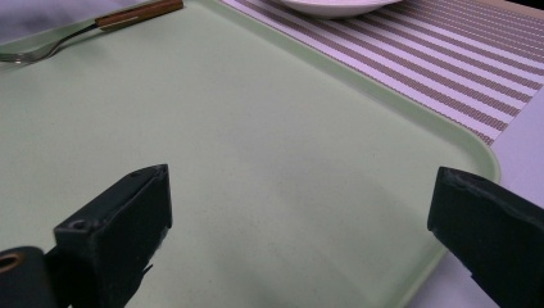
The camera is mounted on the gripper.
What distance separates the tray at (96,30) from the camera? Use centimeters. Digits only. 30.5
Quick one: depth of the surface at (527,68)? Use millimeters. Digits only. 240
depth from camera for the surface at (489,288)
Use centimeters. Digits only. 6.9
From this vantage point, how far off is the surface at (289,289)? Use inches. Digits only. 5.0
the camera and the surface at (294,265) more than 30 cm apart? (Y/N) N.
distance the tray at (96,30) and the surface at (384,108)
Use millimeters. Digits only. 311
